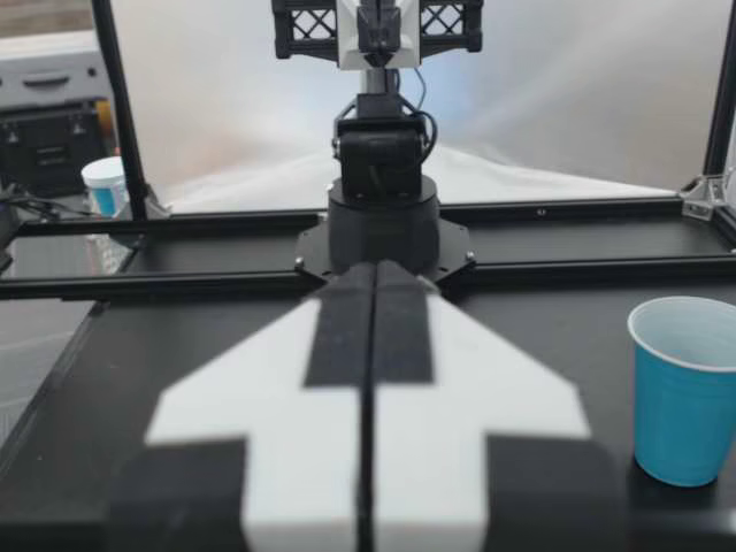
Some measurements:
> Is the surface at x=17, y=459 further back in the scene than the surface at x=722, y=293? Reply YES or NO.
NO.
> How far does the surface at x=143, y=238 lie from the point of view of this shot?
95.5 cm.
> What's the distance from my viewpoint to the surface at x=444, y=66?
93.9 cm.
> Estimate how far from the lens the surface at x=698, y=78 is.
93.9 cm.
